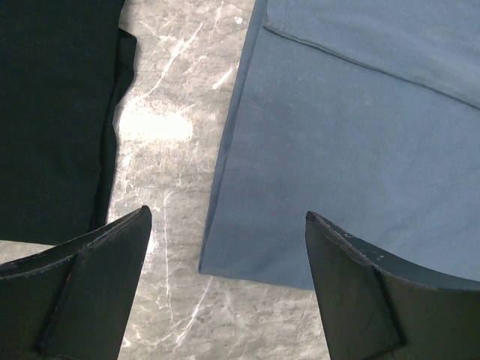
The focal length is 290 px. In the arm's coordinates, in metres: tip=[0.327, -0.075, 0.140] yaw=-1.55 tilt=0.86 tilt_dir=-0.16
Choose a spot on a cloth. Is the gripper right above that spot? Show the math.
Cloth: at (352, 127)
Spot straight below the gripper: (205, 195)
Error right in the picture ≈ 0.145 m
Error up in the picture ≈ 0.068 m
Picture right, in the arm's axes = (cos(yaw), sin(yaw)) = (cos(-1.55), sin(-1.55)) = (0.021, -1.000)
Picture up, in the arm's axes = (-sin(yaw), cos(yaw)) = (1.000, 0.021)
Move = error right × picture right + error up × picture up = 0.145 × (0.021, -1.000) + 0.068 × (1.000, 0.021) = (0.071, -0.144) m
Target = tip + move = (0.327, -0.075) + (0.071, -0.144) = (0.398, -0.219) m
Length of the move = √(0.071² + (-0.144)²) = 0.161 m
Lined up (within 0.02 m)? 0.161 ≥ 0.02, so no
